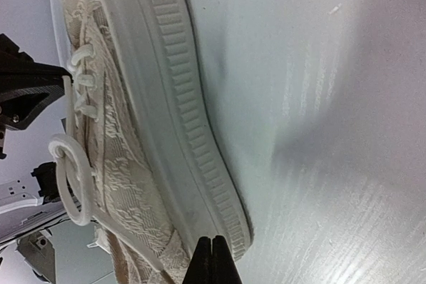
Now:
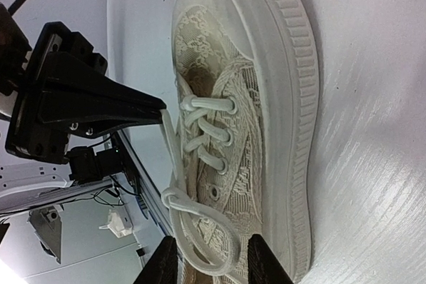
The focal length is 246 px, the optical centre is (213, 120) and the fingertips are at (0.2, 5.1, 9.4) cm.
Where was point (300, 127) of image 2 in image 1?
[169, 57]
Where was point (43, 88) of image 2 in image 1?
out of view
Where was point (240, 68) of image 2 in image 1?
[91, 11]
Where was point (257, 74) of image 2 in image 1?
[104, 11]
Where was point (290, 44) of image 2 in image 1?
out of view
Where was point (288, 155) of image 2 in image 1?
[161, 89]
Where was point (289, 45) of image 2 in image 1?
out of view
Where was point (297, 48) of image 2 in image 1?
out of view
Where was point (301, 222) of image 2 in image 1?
[214, 175]
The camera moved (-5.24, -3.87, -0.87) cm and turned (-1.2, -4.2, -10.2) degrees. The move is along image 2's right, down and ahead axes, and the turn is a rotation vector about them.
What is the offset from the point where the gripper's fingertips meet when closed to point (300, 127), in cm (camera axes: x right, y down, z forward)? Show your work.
Same point in image 1: (169, 57)
Lens distortion: small
Without the rotation = (169, 57) rotated by (1.2, 4.2, 10.2) degrees = (199, 47)
Parallax in x = 199 - 300 = -101 px
Pixels from centre = 199 - 213 = -14 px
Depth = (focal length * move right - pixels from centre * move ahead) / parallax = (246 * (-5.24) - (-14) * (-0.87)) / (-101) = (-1289.04 - 12.18) / (-101) = -1301.22 / (-101) = 12.9 cm
Right of the camera: about 4.8 cm
Down from the camera: about 0.4 cm
From the fingertips = (right, down, depth) - fingertips = (4.8, 0.4, 12.9) - (0.2, 5.1, 9.4) = (4.6, -4.7, 3.5) cm
Between the fingers? no
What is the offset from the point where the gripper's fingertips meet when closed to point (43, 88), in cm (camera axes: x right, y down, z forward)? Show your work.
Same point in image 1: out of view, so can't triangulate
Estimated depth: about 13.0 cm
Right of the camera: about -10.8 cm
Down from the camera: about -2.1 cm
From the fingertips = (right, down, depth) - fingertips = (-10.8, -2.1, 13.0) - (0.2, 5.1, 9.4) = (-11.0, -7.2, 3.6) cm
Between the fingers? no
